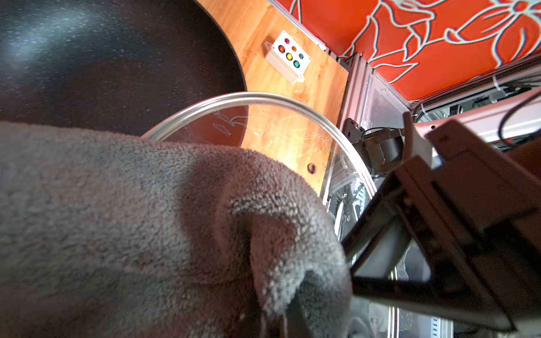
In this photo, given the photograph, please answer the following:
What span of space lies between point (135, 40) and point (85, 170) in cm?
29.1

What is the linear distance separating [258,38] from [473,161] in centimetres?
43.1

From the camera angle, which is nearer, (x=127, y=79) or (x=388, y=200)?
(x=388, y=200)

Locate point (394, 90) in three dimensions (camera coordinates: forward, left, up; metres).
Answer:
(0.625, -0.398, 0.227)

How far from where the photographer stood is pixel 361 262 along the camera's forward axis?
121mm

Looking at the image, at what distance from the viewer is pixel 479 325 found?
0.070 m

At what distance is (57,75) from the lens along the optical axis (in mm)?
240

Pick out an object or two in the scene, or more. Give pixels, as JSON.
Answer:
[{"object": "cloth", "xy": [132, 219]}]

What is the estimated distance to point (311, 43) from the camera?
48.1cm

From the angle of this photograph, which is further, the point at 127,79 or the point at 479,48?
the point at 479,48

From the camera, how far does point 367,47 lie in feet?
1.772

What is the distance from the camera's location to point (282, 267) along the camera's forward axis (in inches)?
2.63

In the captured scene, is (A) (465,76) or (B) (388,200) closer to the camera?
(B) (388,200)

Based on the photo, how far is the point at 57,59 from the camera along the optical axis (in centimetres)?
23.8

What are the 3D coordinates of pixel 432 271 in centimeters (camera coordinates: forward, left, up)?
(8.6, -7.2, -4.6)

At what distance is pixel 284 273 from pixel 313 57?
1.659 feet

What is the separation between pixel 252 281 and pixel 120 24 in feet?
1.181

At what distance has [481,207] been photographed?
71 mm
